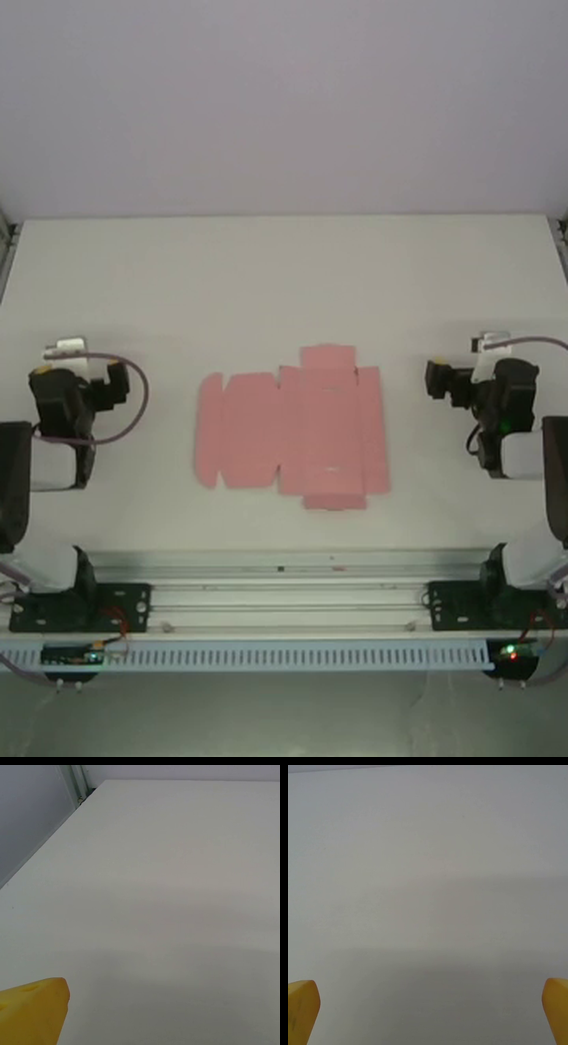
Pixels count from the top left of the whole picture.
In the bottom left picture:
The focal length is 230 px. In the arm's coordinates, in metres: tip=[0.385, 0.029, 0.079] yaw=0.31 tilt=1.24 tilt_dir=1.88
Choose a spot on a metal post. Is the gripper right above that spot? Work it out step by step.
Metal post: pixel (79, 781)
Going straight down, the gripper lands at: (176, 1037)
Gap right in the picture ≈ -0.176 m
Gap up in the picture ≈ 0.397 m
Picture right, in the arm's axes = (cos(yaw), sin(yaw)) = (cos(0.31), sin(0.31)) = (0.952, 0.305)
Picture up, in the arm's axes = (-sin(yaw), cos(yaw)) = (-0.305, 0.952)
Move = gap right × picture right + gap up × picture up = -0.176 × (0.952, 0.305) + 0.397 × (-0.305, 0.952) = (-0.289, 0.324) m
Target = tip + move = (0.385, 0.029) + (-0.289, 0.324) = (0.096, 0.353) m
Length of the move = √((-0.289)² + 0.324²) = 0.434 m
Lined up (within 0.02 m)? 0.434 ≥ 0.02, so no
